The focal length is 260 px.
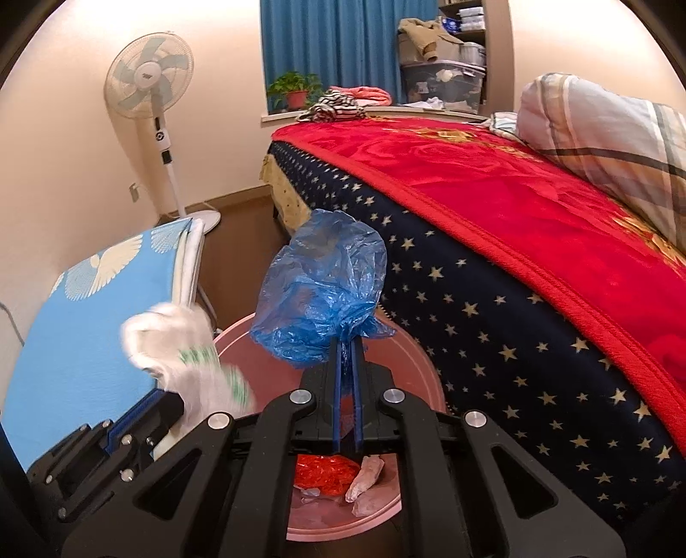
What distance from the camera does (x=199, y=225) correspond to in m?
0.480

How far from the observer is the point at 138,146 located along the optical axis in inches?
38.45

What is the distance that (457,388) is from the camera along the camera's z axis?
188 millimetres

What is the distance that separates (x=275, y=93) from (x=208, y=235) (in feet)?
3.300

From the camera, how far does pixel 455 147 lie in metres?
0.369

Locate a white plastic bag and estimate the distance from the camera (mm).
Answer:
(189,344), 160 mm

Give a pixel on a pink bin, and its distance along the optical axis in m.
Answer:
[414,356], 0.247 m

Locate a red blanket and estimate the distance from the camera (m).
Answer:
[515,202], 0.194 m

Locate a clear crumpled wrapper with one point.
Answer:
(365,477)

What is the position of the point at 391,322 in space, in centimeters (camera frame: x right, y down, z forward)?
(5.1, 4.3, 27.1)

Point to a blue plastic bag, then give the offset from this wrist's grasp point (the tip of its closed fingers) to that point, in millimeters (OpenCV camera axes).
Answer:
(322, 296), offset (-11, -29, -1)

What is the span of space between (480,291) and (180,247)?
1.469ft

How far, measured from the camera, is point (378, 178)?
10.78 inches

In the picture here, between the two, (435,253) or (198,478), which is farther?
(435,253)

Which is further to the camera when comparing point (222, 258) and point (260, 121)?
point (260, 121)

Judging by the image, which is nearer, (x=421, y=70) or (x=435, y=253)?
(x=435, y=253)

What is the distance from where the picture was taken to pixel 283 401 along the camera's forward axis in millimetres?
74

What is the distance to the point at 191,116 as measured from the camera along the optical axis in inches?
40.99

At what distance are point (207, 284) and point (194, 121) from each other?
945 mm

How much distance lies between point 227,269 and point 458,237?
96.3 centimetres

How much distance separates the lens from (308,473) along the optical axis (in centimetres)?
29.1

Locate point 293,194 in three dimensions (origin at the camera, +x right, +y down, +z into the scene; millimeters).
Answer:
(-114, -205, 589)
